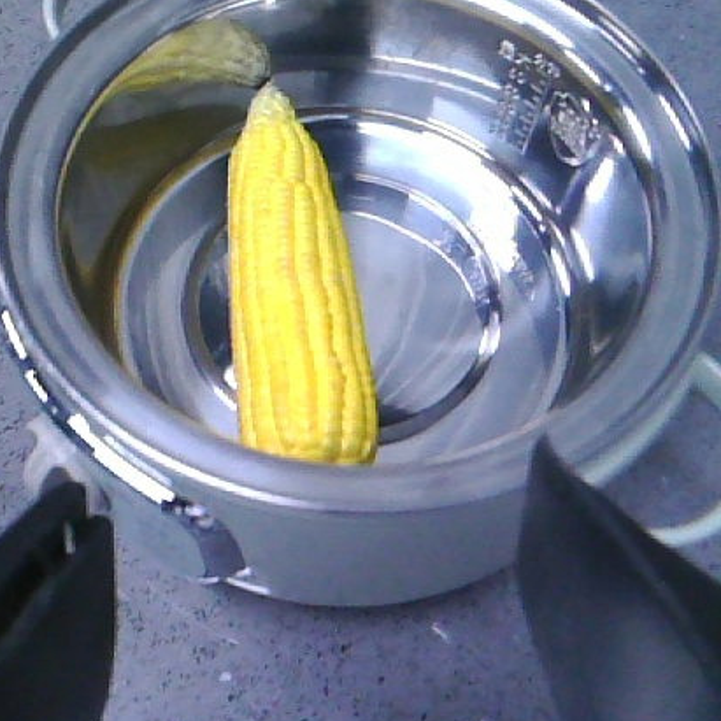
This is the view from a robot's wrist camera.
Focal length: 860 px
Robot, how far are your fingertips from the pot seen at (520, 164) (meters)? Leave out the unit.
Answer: 0.276
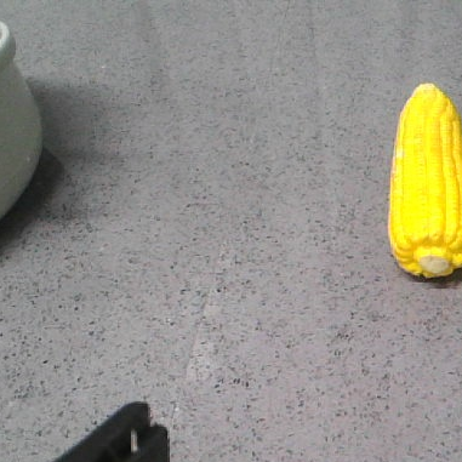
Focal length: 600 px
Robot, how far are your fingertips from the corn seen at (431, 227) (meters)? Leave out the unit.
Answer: 0.232
